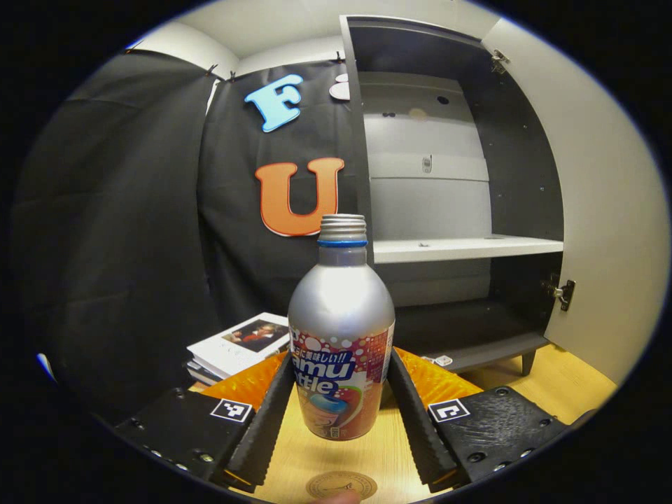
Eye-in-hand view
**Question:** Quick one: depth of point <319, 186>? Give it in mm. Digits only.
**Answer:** 690

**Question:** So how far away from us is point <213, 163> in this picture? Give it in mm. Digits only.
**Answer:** 692

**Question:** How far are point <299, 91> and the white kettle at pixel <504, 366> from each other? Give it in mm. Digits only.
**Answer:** No white kettle in this image

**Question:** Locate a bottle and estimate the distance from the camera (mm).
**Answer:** <341, 328>, 92 mm

